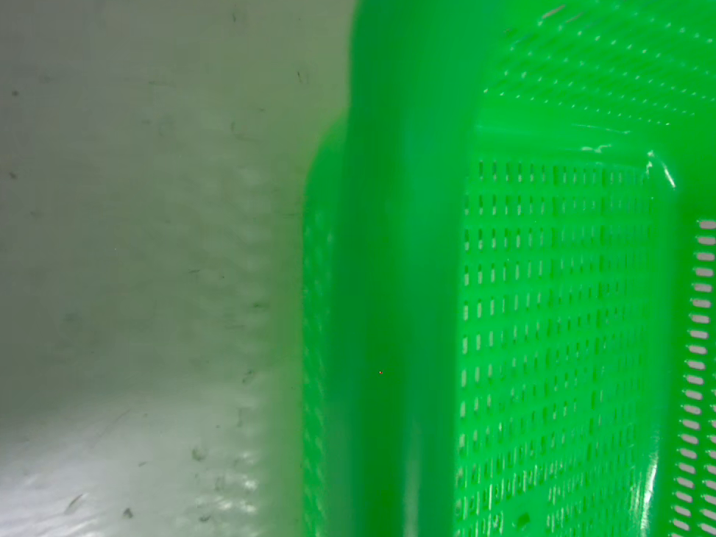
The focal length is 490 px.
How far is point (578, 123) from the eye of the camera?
0.568ft

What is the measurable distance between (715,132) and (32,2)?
228 millimetres

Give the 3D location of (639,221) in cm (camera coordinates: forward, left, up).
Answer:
(20.8, -12.3, 1.9)

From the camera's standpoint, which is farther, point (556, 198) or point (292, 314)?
point (556, 198)

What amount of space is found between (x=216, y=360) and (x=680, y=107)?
177 mm

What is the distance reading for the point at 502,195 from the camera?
0.16m

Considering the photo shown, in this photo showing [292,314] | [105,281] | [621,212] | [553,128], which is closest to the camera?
[105,281]

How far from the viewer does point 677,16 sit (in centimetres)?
11.2

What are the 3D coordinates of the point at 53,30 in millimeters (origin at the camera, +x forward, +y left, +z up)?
(107, 64, 47)

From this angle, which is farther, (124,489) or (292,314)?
(292,314)

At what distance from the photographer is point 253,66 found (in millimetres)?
131

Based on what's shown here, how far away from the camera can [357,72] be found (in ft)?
0.19

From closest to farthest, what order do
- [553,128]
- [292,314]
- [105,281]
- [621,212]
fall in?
1. [105,281]
2. [292,314]
3. [553,128]
4. [621,212]

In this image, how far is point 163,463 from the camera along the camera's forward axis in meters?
0.13

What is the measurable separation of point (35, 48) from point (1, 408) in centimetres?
7.1

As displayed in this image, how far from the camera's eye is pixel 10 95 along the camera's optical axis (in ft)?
0.34

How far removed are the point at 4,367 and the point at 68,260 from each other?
0.94 inches

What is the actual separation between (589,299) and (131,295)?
0.17 metres

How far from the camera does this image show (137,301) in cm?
12.3

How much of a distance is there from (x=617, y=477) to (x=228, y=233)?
200 mm

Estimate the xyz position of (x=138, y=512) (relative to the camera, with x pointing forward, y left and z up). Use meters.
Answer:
(0.129, 0.054, -0.057)

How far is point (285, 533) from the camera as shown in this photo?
0.507 ft

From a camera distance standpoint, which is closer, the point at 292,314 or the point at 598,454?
the point at 292,314
